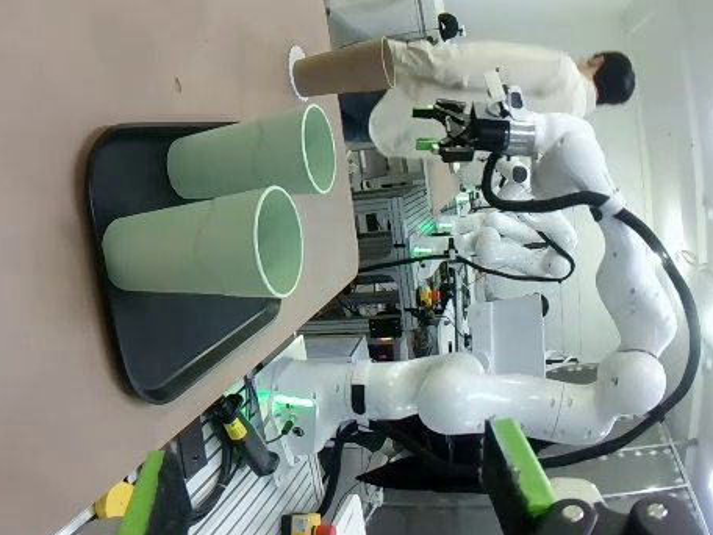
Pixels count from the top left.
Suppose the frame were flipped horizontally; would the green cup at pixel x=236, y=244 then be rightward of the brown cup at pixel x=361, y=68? Yes
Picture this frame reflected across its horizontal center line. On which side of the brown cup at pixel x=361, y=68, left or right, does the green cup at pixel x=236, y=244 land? Left
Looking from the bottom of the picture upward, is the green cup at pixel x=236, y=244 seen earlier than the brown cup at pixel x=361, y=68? Yes
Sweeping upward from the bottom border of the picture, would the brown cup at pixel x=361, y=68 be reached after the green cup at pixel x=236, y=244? Yes
